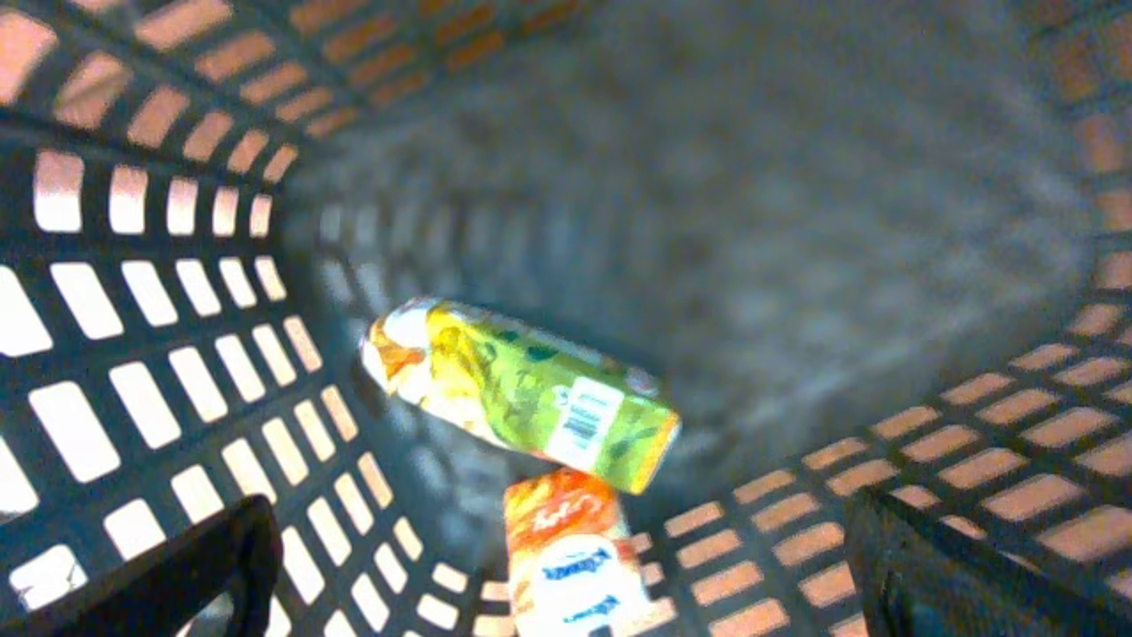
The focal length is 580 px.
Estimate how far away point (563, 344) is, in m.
0.25
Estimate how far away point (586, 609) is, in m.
0.22
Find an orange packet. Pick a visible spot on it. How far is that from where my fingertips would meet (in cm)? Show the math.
Where the fingertips would meet: at (562, 523), depth ≈ 9.5 cm
Orange packet: at (572, 556), depth ≈ 23.4 cm
Ahead = object depth − fingertip depth = 23.4 − 9.5 = 13.9 cm
Right of the fingertips ≈ 0.3 cm
Down from the fingertips ≈ 6.3 cm
Distance = √(ahead² + right² + down²) = √(13.9² + 0.3² + 6.3²) = 15.3 cm
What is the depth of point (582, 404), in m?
0.23
